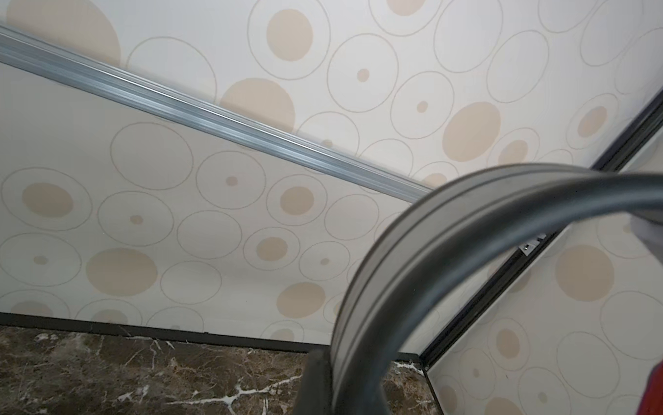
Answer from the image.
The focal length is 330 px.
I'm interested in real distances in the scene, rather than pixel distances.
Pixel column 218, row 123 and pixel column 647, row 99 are 74.4 cm apart.
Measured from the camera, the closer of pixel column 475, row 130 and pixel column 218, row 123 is pixel column 218, row 123.
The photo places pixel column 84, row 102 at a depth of 40.5 cm.
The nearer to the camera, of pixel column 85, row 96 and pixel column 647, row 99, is pixel column 85, row 96.
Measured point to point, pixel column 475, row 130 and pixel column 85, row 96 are 56.5 cm apart.
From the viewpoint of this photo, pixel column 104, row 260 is 54.9 cm away.
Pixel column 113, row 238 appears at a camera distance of 53.0 cm.
